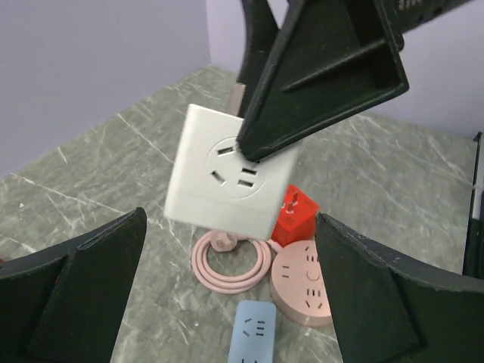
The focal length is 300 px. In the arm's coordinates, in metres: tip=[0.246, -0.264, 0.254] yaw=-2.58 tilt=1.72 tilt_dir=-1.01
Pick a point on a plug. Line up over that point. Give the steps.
Plug: pixel (228, 193)
Spot straight below the gripper: (229, 218)
Error right in the image ≈ -0.001 m
Error up in the image ≈ 0.006 m
Image right, in the arm's axes = (cos(yaw), sin(yaw)) = (cos(-2.58), sin(-2.58)) = (-0.846, -0.533)
Image up, in the arm's axes = (-sin(yaw), cos(yaw)) = (0.533, -0.846)
Move = error right × image right + error up × image up = -0.001 × (-0.846, -0.533) + 0.006 × (0.533, -0.846) = (0.004, -0.005) m
Target = tip + move = (0.246, -0.264) + (0.004, -0.005) = (0.250, -0.269) m
Distance to move = √(0.004² + (-0.005)²) = 0.006 m
Already lined up (within 0.02 m)? 0.006 < 0.02, so yes
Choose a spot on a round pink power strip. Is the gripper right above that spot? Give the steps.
Round pink power strip: pixel (298, 291)
Spot straight below the gripper: (229, 218)
Error right in the image ≈ 0.066 m
Error up in the image ≈ 0.072 m, after correcting for the viewing angle (in raw pixels, the point is below the landing spot)
Image right, in the arm's axes = (cos(yaw), sin(yaw)) = (cos(-2.58), sin(-2.58)) = (-0.846, -0.533)
Image up, in the arm's axes = (-sin(yaw), cos(yaw)) = (0.533, -0.846)
Move = error right × image right + error up × image up = 0.066 × (-0.846, -0.533) + 0.072 × (0.533, -0.846) = (-0.017, -0.096) m
Target = tip + move = (0.246, -0.264) + (-0.017, -0.096) = (0.229, -0.360) m
Distance to move = √((-0.017)² + (-0.096)²) = 0.097 m
Lined up (within 0.02 m)? 0.097 ≥ 0.02, so no
